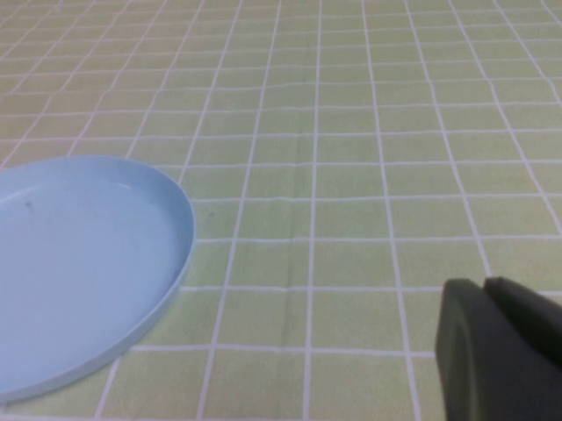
[INFO] point 494,206 range from camera: 13.6 inches
[INFO] camera range to point 102,240: 13.5 inches
[INFO] the blue plate at pixel 78,262 range from camera: 13.0 inches
